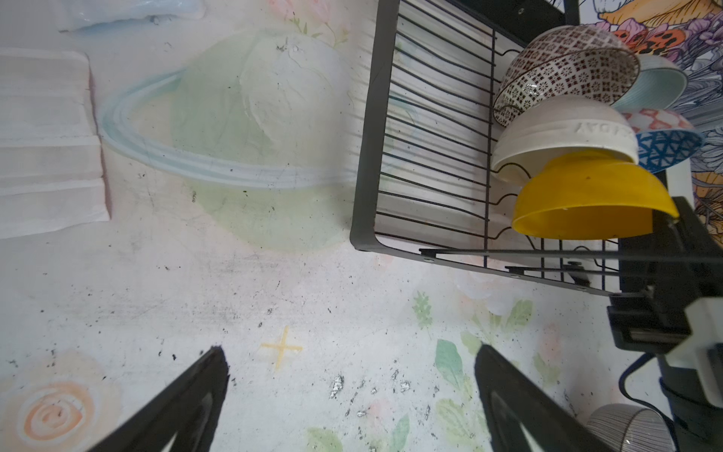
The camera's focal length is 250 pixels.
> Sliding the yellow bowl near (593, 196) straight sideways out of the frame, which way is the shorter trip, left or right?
Right
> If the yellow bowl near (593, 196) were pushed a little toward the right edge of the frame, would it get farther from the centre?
Yes
